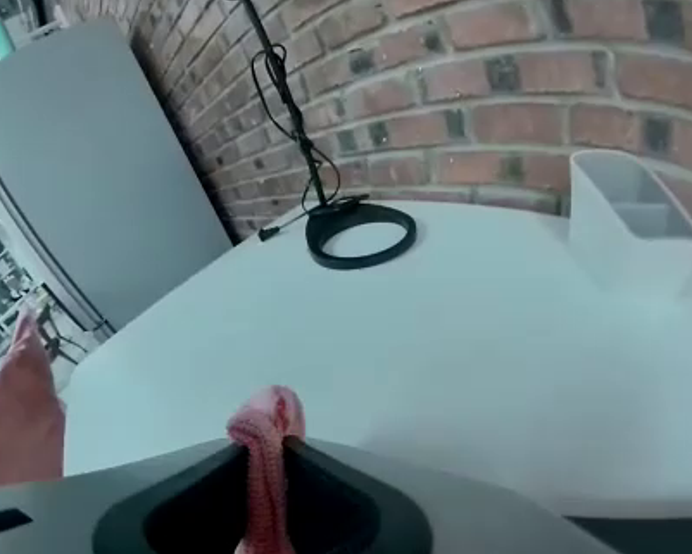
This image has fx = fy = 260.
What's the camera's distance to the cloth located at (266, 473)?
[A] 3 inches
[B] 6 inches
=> [A]
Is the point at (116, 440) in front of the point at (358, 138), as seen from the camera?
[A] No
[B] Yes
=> [B]
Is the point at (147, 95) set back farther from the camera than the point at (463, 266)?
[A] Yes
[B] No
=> [A]
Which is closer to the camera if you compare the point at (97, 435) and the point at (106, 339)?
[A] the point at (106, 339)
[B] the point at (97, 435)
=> [B]
